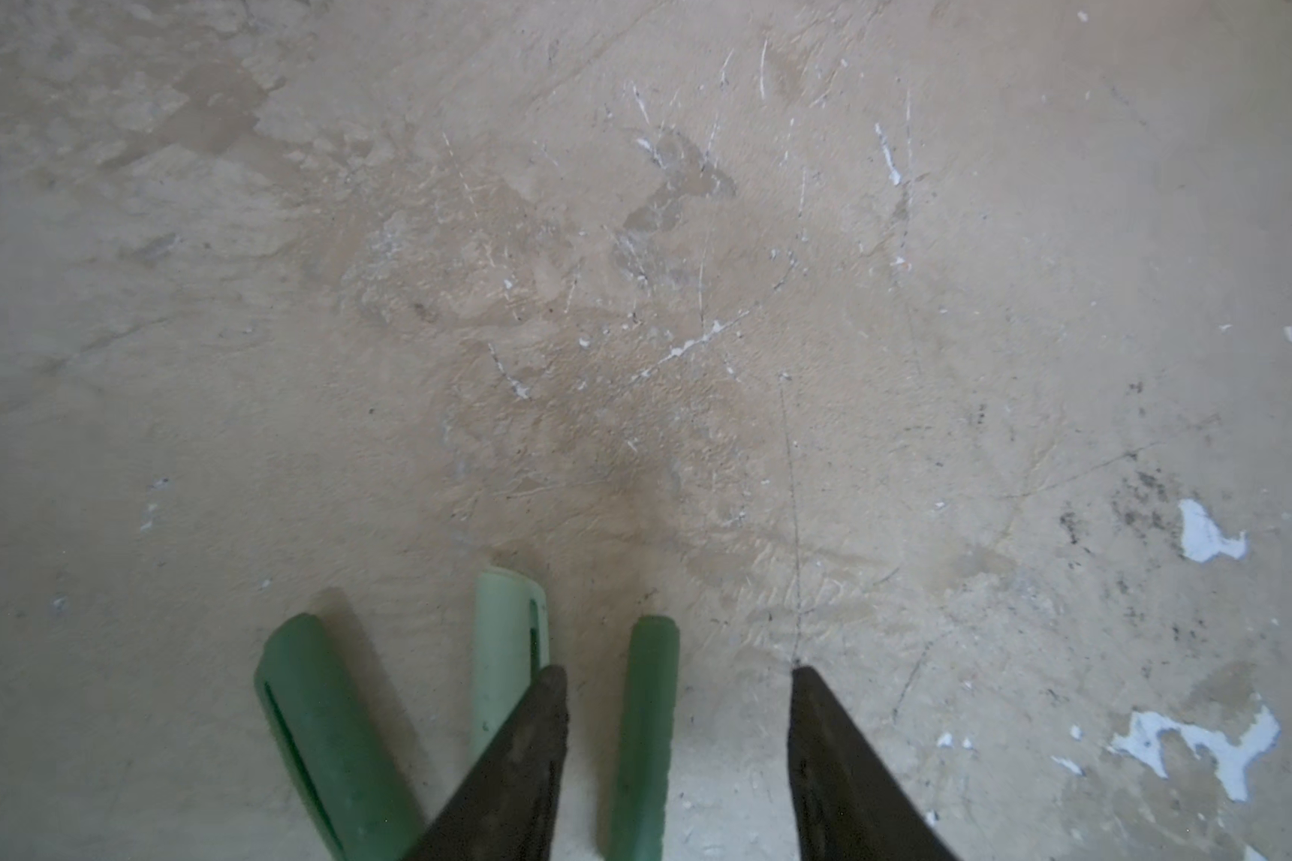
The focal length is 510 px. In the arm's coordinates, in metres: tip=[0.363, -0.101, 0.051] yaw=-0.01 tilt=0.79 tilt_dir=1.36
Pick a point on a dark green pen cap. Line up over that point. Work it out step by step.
Dark green pen cap: at (646, 733)
Going straight down, the gripper lands at: (650, 679)
Offset right in the picture ≈ -0.001 m
Offset up in the picture ≈ -0.011 m
Picture right, in the arm's axes = (cos(yaw), sin(yaw)) = (cos(-0.01), sin(-0.01)) = (1.000, -0.010)
Picture up, in the arm's axes = (-sin(yaw), cos(yaw)) = (0.010, 1.000)
Move = offset right × picture right + offset up × picture up = -0.001 × (1.000, -0.010) + (-0.011) × (0.010, 1.000) = (-0.001, -0.011) m
New position = tip + move = (0.363, -0.101) + (-0.001, -0.011) = (0.362, -0.112) m
Distance to move = √((-0.001)² + (-0.011)²) = 0.011 m
Lined up before moving (within 0.02 m)? 0.011 < 0.02, so yes
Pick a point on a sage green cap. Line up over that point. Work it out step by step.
Sage green cap: at (507, 654)
Going straight down, the gripper lands at: (650, 679)
Offset right in the picture ≈ -0.034 m
Offset up in the picture ≈ 0.006 m
Picture right, in the arm's axes = (cos(yaw), sin(yaw)) = (cos(-0.01), sin(-0.01)) = (1.000, -0.010)
Picture up, in the arm's axes = (-sin(yaw), cos(yaw)) = (0.010, 1.000)
Move = offset right × picture right + offset up × picture up = -0.034 × (1.000, -0.010) + 0.006 × (0.010, 1.000) = (-0.034, 0.006) m
New position = tip + move = (0.363, -0.101) + (-0.034, 0.006) = (0.329, -0.095) m
Distance to move = √((-0.034)² + 0.006²) = 0.035 m
Lined up before moving (within 0.02 m)? 0.035 ≥ 0.02, so no
